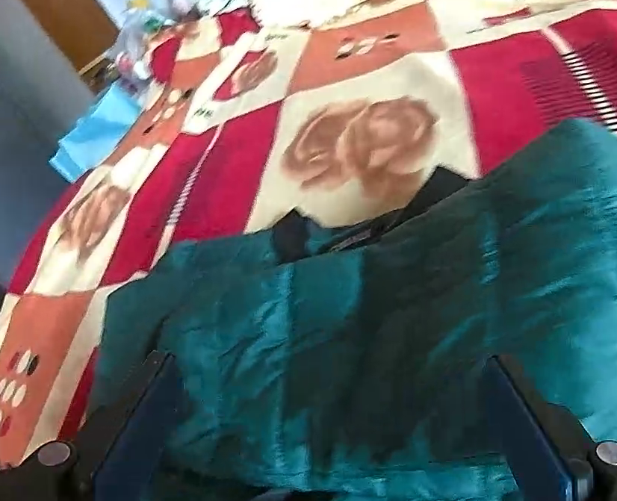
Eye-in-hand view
Find the distance between the point at <261, 467> and the camera. Report lengths in m. Digits only.
=> 0.228
Compare the depth of the point at <160, 173> and the point at <26, 491>. Which is farther?
=> point at <160, 173>
Compute the depth of the point at <487, 137> in camera coordinates. Report lengths in m. Digits only.
=> 0.404
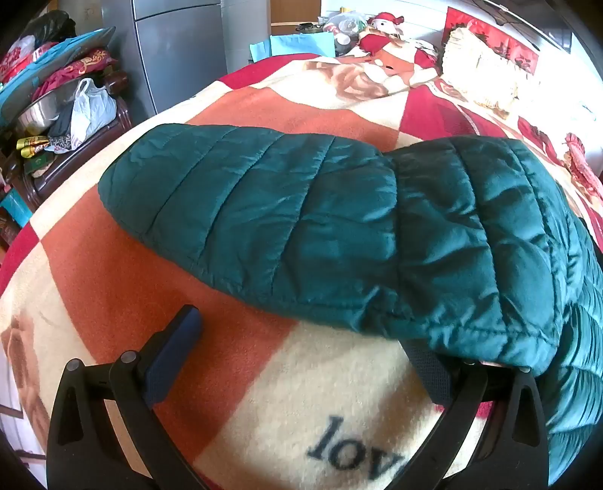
Find the distance between the point at <420, 83> and the camera. Report lengths in m. Digits only.
=> 0.313
Compare the depth of the point at <384, 106> and the point at <288, 416>. Which is farther?
=> point at <384, 106>
Compute the depth of the point at <200, 188> in camera coordinates. Report lengths in m. Digits only.
=> 0.111
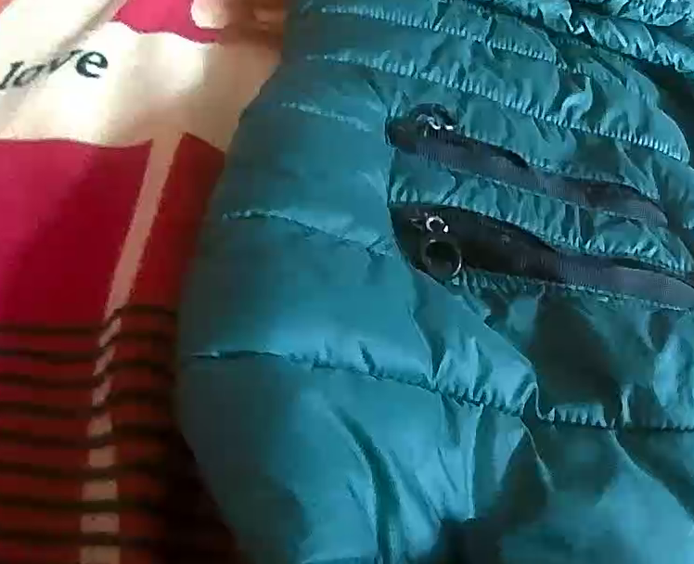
Find the distance between the point at <414, 316> and the camera. Report lengths in m. Digits only.
=> 0.137
Compare the depth of the point at <235, 536> and the point at <649, 392>. Which is farther?
=> point at <649, 392>
Compute the depth of the point at <553, 292> in camera coordinates. Report lengths in m. Digits only.
=> 0.155
